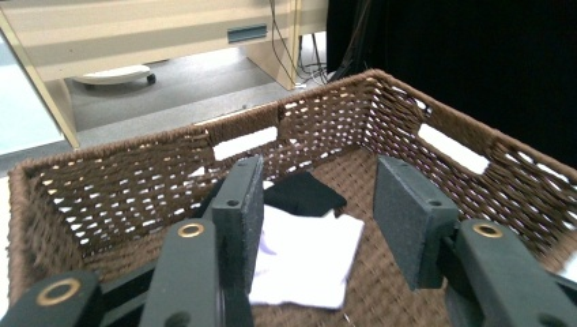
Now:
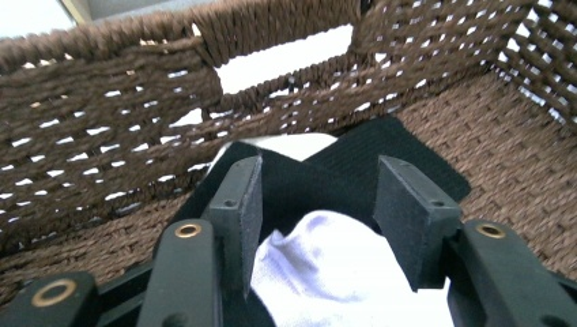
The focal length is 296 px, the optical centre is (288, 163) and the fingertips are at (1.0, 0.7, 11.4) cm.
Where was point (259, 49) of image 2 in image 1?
[232, 138]
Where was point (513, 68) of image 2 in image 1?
[372, 144]
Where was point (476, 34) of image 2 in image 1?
[344, 128]
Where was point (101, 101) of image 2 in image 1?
[161, 162]
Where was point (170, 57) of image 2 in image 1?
[194, 142]
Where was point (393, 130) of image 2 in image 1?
[308, 178]
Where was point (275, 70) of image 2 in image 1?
[240, 148]
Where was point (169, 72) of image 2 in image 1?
[192, 149]
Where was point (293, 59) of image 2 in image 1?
[247, 143]
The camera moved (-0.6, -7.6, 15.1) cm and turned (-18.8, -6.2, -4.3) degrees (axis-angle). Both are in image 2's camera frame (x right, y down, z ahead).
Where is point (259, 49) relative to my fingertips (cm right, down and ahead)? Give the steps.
Same point in image 1: (232, 138)
Lens distortion: small
Without the rotation = (232, 138) rotated by (18.8, 6.2, 4.3) degrees = (267, 31)
Shift in y = 31 - 49 = -18 px
Pixels from centre = 31 - 163 = -132 px
Depth = (focal length * move down - pixels from centre * move ahead) / shift = (296 * (-7.6) - (-132) * 15.1) / (-18) = (-2249.6 - (-1993.2)) / (-18) = -256.4 / (-18) = 14.2 cm
Right of the camera = (x - centre x) * depth / focal length = (259 - 288) * 14.2 / 296 = -1.4 cm
Down from the camera = (y - centre y) * depth / focal length = (49 - 163) * 14.2 / 296 = -5.5 cm
From the fingertips = (right, down, depth) - fingertips = (-1.4, -5.5, 14.2) - (1.0, 0.7, 11.4) = (-2.4, -6.2, 2.8) cm
Would the fingertips close on that exact spot? no
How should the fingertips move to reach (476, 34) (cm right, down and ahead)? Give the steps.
Same point in image 1: (344, 128)
Lens distortion: small
Without the rotation = (344, 128) rotated by (18.8, 6.2, 4.3) degrees = (392, 25)
Shift in x = 392 - 476 = -84 px
Pixels from centre = 392 - 288 = 104 px
Depth = (focal length * move right - pixels from centre * move ahead) / shift = (296 * (-0.6) - 104 * 15.1) / (-84) = (-177.6 - 1570.4) / (-84) = -1748 / (-84) = 20.8 cm
Right of the camera: about 13.4 cm
Down from the camera: about -9.2 cm
From the fingertips = (right, down, depth) - fingertips = (13.4, -9.2, 20.8) - (1.0, 0.7, 11.4) = (12.4, -9.9, 9.4) cm
Would the fingertips close on that exact spot? no
